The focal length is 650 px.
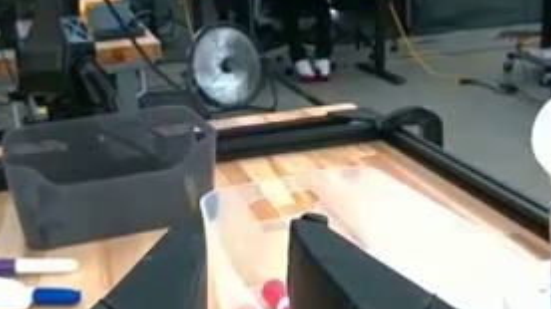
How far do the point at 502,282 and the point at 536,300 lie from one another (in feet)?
0.19

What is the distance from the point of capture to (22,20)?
2.199 feet

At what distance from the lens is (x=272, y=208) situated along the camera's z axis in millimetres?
636

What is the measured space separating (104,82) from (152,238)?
21.3cm

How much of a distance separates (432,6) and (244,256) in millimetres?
4301

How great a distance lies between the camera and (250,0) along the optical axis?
11.768 ft

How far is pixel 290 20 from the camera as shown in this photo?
3.90 meters

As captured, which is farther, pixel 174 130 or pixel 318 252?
pixel 174 130

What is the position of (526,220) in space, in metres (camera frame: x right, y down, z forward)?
(0.210, 0.055, 0.581)

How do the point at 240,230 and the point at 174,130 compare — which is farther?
the point at 174,130

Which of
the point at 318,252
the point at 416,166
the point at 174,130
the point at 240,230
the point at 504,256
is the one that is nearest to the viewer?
the point at 318,252

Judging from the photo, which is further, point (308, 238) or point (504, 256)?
point (504, 256)

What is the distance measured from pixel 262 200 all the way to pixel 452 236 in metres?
0.19

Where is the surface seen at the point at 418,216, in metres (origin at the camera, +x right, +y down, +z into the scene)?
(0.127, 0.056, 0.611)

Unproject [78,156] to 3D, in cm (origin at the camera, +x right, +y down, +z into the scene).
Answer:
(-20.2, 0.2, 64.7)

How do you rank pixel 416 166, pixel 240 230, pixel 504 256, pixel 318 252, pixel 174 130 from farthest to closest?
1. pixel 416 166
2. pixel 174 130
3. pixel 240 230
4. pixel 504 256
5. pixel 318 252

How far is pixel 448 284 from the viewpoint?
1.619 feet

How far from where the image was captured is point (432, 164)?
0.73m

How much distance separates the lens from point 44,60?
0.66 m

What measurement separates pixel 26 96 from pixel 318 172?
331mm

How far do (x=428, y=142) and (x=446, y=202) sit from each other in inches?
5.93

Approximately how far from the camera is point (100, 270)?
0.52 metres

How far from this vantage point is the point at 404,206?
0.63 metres
